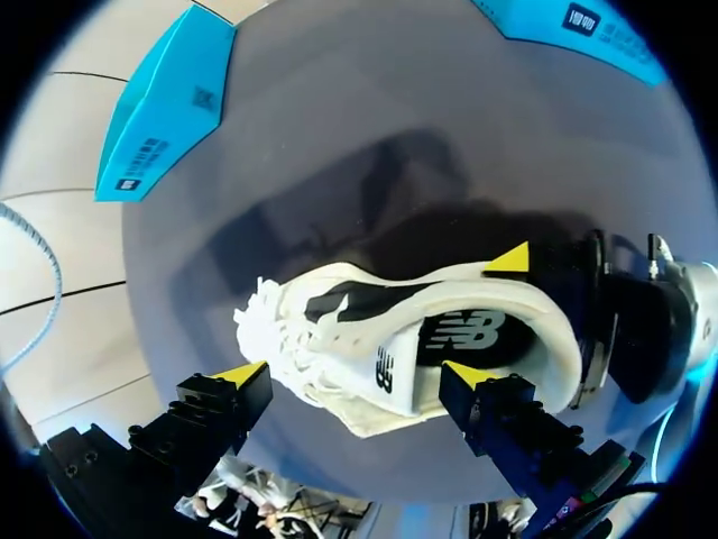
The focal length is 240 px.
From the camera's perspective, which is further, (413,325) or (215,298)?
(215,298)

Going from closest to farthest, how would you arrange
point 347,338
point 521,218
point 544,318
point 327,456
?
point 544,318, point 347,338, point 521,218, point 327,456

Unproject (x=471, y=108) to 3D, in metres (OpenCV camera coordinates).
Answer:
(0.108, -0.156, 0.163)

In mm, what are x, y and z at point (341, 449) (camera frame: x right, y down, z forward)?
(-21, 241, 263)

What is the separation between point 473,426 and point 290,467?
0.422 meters

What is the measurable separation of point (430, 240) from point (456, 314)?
7.0cm

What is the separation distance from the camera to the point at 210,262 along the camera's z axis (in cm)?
29.2

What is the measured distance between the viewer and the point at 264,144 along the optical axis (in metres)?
0.238

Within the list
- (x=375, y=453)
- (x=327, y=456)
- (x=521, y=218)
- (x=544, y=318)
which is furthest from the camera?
(x=327, y=456)

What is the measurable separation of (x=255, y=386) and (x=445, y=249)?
0.174 meters

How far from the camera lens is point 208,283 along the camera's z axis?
0.299 metres

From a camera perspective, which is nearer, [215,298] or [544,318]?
[544,318]

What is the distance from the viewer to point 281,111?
0.225m

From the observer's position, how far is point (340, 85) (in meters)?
0.199

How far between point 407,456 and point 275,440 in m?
0.218

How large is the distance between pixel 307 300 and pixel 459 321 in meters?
0.113

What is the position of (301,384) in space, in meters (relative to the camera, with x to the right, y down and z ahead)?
(-0.039, 0.077, 0.150)

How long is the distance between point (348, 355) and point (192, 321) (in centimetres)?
35.2

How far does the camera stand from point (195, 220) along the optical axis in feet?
0.968

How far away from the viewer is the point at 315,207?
0.744ft

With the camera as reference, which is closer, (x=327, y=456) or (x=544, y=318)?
(x=544, y=318)

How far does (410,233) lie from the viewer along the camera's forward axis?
0.201m

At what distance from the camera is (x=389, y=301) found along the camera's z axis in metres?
0.136
